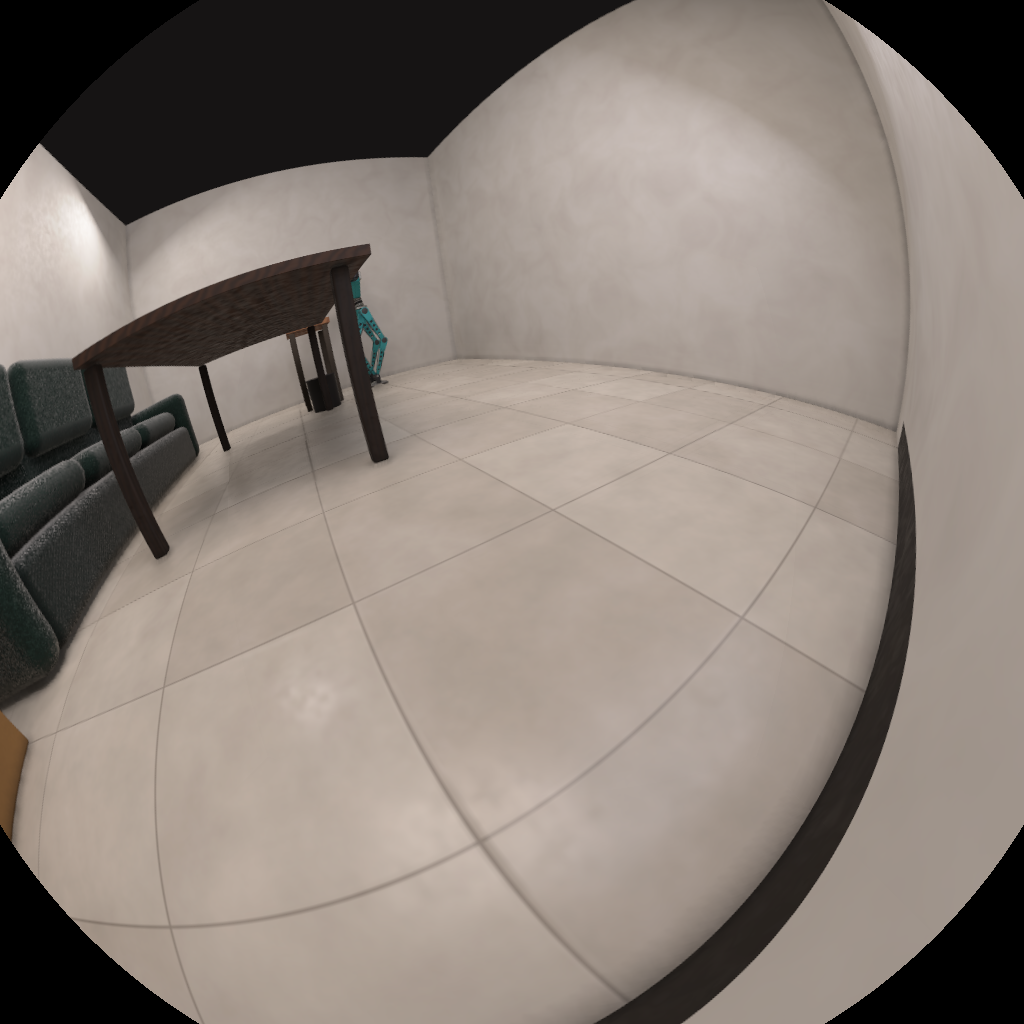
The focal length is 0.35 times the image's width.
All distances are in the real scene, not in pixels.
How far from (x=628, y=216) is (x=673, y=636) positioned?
2.531 metres

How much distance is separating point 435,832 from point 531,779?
0.117 meters

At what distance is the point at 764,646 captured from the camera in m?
0.390

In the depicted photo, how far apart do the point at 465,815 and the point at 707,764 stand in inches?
10.19

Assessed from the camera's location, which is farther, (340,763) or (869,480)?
(869,480)

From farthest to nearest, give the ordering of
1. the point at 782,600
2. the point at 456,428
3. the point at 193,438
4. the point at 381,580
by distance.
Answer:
1. the point at 193,438
2. the point at 456,428
3. the point at 381,580
4. the point at 782,600

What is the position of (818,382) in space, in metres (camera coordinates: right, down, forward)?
(1.567, -0.662, 1.296)

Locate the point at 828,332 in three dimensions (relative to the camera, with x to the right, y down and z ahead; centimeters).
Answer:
(155.4, -88.2, 113.3)

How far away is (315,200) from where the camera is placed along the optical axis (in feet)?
8.581

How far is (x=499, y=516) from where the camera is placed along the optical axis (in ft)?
2.579

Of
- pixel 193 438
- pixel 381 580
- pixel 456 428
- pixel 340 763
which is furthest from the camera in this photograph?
pixel 193 438

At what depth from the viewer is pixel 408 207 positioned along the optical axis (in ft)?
10.640

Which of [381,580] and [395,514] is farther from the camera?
[395,514]

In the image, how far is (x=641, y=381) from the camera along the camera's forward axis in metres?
1.917

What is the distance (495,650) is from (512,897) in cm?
32.3

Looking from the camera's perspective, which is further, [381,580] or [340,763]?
[381,580]

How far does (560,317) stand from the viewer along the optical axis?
106.07 inches

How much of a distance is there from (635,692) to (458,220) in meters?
4.571

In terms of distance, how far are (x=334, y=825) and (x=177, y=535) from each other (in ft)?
4.313

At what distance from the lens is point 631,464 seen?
36.92 inches

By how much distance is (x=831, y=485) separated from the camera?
2.314ft

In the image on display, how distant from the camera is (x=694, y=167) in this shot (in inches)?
46.94

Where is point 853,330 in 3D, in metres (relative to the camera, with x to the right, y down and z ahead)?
(1.627, -0.864, 1.010)
